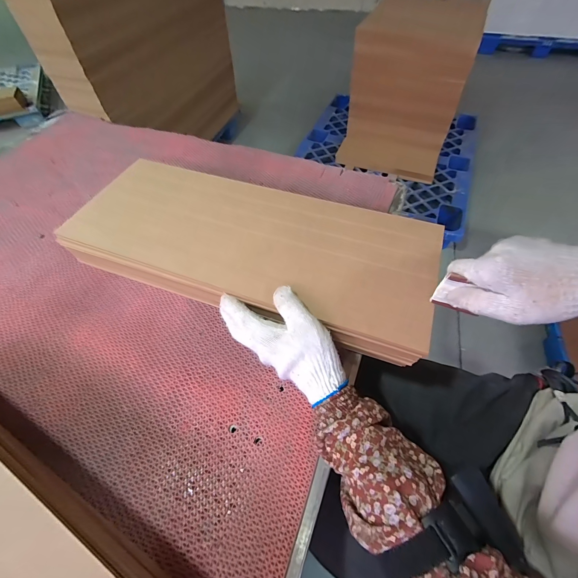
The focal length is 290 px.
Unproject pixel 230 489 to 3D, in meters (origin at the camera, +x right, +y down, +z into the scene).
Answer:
(-0.063, 0.215, 0.306)

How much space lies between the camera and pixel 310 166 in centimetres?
61.5

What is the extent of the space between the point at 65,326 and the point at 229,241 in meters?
0.271

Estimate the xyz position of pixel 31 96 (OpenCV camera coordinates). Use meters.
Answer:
(-1.754, -1.309, 1.944)

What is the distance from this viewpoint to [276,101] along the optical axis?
1.900 meters

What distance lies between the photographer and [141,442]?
332 millimetres

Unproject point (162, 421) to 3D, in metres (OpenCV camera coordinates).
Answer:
(-0.152, 0.160, 0.344)

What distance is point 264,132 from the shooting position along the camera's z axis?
6.583ft

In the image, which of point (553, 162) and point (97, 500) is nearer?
point (97, 500)

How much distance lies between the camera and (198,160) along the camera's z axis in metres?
0.640

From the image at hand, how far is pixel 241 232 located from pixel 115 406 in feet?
0.913

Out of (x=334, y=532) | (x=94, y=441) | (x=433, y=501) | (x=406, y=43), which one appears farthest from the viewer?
(x=406, y=43)

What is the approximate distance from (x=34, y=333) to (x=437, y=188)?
1.609 metres

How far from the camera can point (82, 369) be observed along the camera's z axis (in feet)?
1.257

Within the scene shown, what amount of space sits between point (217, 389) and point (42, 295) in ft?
1.087

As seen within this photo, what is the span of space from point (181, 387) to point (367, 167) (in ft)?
5.208

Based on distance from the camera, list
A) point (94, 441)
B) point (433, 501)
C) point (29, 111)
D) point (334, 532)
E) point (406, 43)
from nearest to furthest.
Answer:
point (433, 501), point (94, 441), point (334, 532), point (406, 43), point (29, 111)

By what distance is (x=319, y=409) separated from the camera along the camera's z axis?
0.300m

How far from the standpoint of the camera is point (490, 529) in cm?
24.5

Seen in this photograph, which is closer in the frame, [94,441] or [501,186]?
[94,441]

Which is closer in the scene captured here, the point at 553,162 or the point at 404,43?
the point at 404,43

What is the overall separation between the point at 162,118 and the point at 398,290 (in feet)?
5.576

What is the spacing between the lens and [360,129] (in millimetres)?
1500
